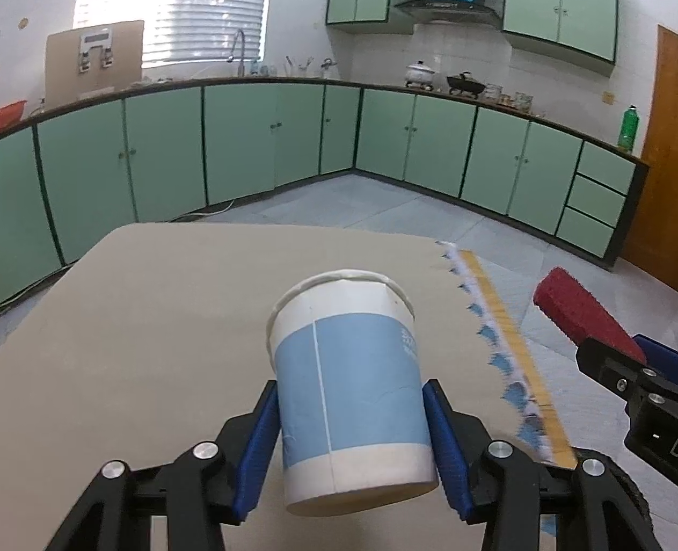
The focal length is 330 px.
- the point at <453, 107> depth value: 1.903m
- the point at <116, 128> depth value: 1.116m
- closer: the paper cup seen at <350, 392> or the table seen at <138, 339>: the paper cup
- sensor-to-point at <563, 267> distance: 1.557m
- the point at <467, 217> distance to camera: 2.021m
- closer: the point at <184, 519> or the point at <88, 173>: the point at <184, 519>
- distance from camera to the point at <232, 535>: 0.129m
